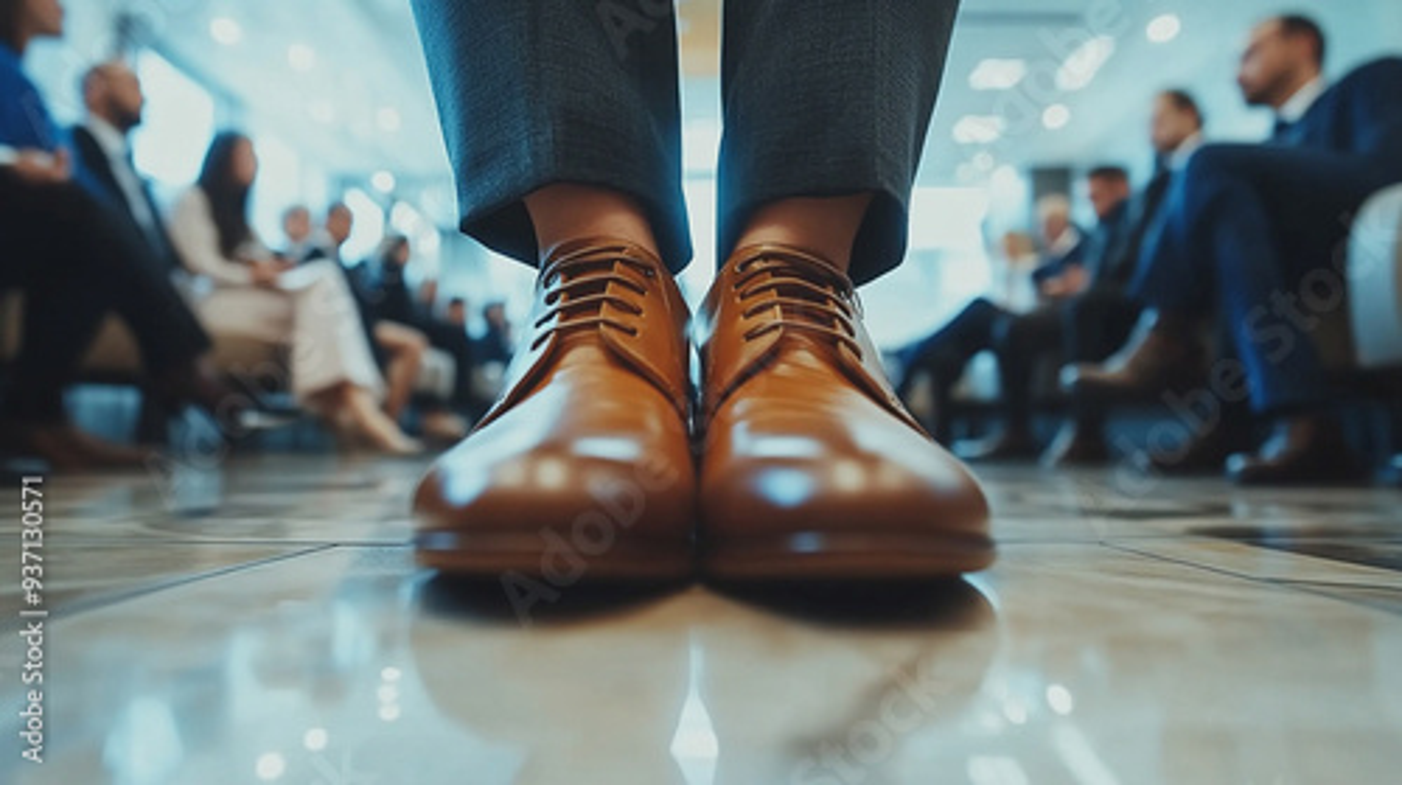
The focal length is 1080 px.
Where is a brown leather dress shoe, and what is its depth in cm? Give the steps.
Position in the image: (579, 438)
Endpoints: (522, 584), (649, 253)
Size in the image = sqrt((649 - 522)^2 + (584 - 253)^2) = 355 px
True size: about 13.7 cm
Distance from the camera = focal length * true size / size in the image = 1080 * 13.7 / 355 = 41.7 cm
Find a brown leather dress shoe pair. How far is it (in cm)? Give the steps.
Position in the image: (702, 458)
Endpoints: (450, 452), (960, 463)
Size in the image = sqrt((960 - 450)^2 + (463 - 452)^2) = 510 px
True size: about 19.9 cm
Distance from the camera = focal length * true size / size in the image = 1080 * 19.9 / 510 = 42.1 cm
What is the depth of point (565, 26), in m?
0.487
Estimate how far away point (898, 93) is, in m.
0.498
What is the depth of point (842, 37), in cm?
48.9
